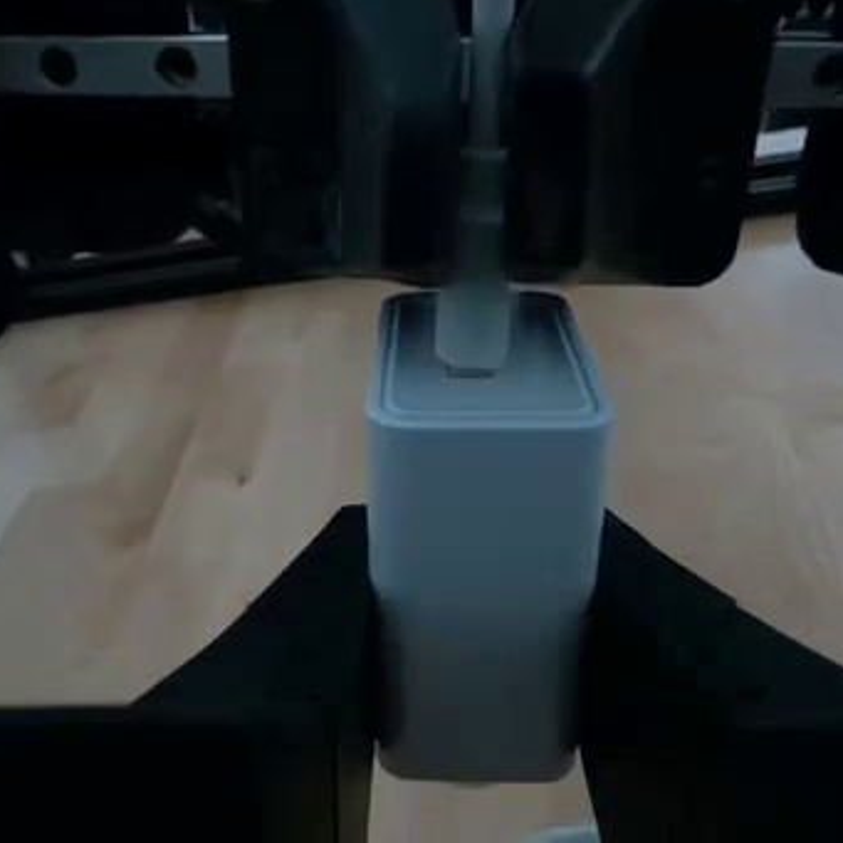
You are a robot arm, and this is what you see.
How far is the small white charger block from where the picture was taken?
roughly 2.9 inches

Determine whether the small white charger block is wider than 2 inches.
no

